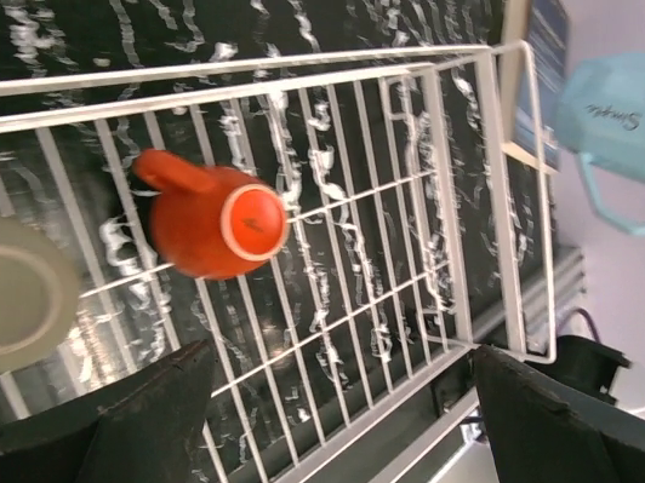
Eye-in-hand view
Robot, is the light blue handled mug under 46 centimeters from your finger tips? Yes
